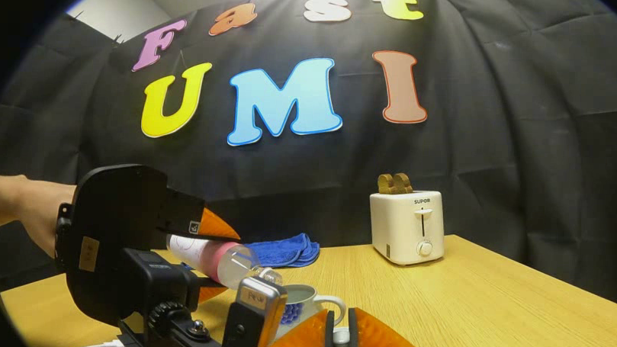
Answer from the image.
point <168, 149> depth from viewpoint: 78.7 centimeters.
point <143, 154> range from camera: 77.1 centimeters.
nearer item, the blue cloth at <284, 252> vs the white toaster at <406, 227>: The white toaster.
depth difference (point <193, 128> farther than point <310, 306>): 58.2 centimeters.
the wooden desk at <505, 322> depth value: 15.1 centimeters.
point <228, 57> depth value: 84.6 centimeters.
